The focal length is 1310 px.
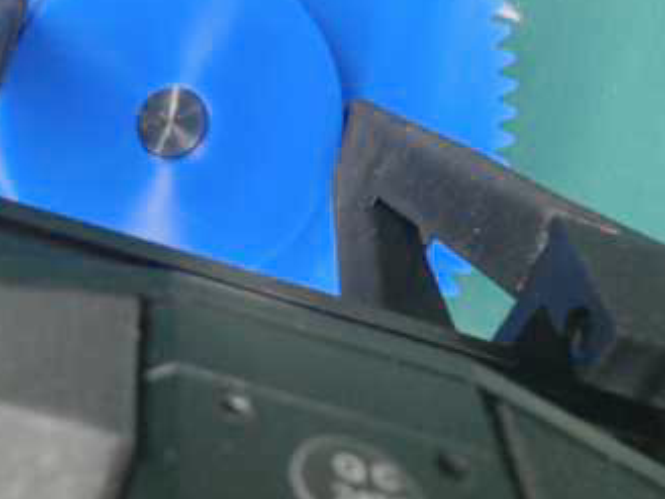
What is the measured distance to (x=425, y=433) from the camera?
0.10 m

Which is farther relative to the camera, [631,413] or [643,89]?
[643,89]

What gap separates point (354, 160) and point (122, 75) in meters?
0.03

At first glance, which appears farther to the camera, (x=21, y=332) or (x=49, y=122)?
(x=49, y=122)

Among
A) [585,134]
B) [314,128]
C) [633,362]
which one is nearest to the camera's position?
[633,362]

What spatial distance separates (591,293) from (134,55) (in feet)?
0.24

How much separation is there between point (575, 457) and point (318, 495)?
0.03 meters

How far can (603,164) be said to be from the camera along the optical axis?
28.9 cm

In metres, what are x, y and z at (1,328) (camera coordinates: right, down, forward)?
(-0.024, 0.006, 0.096)

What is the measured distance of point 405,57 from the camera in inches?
7.22

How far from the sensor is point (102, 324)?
3.92 inches

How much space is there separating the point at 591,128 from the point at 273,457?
0.21 m

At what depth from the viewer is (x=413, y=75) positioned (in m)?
0.18

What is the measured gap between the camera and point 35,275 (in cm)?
10.3

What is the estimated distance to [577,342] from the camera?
5.45 inches

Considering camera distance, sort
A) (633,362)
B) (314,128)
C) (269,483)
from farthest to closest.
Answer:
(314,128) > (633,362) > (269,483)

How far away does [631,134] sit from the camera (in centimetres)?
29.0

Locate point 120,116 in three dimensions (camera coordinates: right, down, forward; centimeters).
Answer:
(-2.9, -1.8, 17.7)

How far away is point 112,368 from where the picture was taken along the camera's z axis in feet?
0.31

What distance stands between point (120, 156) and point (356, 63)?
0.04 metres

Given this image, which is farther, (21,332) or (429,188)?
(429,188)

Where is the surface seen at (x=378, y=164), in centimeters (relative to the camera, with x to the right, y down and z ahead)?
(0.6, -1.1, 17.8)

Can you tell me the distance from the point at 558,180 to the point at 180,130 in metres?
0.13
